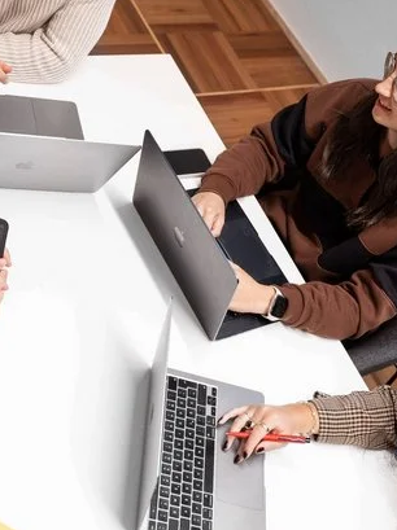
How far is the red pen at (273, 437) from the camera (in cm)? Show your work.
Edges: (227, 433), (310, 440)
Physical span across the line of sight ≈ 13.6 cm
Apparent span = √((310 - 227)² + (440 - 433)²) = 83 px
Focal length ≈ 770 px
Distance from the camera = focal length · physical span / apparent span = 770 · 13.6 / 83 = 126.2 cm
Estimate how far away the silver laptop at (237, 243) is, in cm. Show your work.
Edges: (145, 130), (257, 328)
Physical span across the line of sight ≈ 40.8 cm
Apparent span = √((257 - 145)² + (328 - 130)²) = 227 px
Distance from the camera = focal length · physical span / apparent span = 770 · 40.8 / 227 = 138.4 cm
